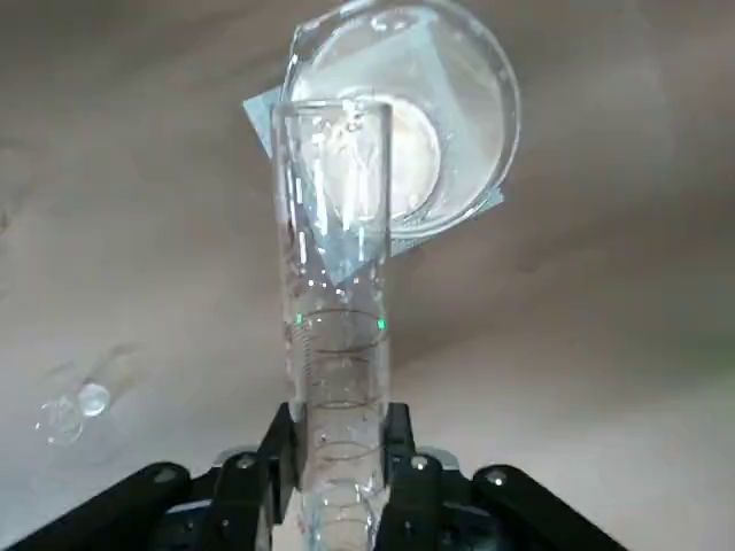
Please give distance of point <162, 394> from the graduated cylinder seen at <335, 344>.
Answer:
About 37.2 centimetres.
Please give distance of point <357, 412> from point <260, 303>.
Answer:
About 31.4 centimetres.
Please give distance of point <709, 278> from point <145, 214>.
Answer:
About 55.1 centimetres.
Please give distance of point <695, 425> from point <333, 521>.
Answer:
About 49.1 centimetres.
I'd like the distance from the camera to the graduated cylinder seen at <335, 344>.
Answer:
About 11.5 centimetres.
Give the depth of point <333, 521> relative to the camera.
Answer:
About 13.0 centimetres.
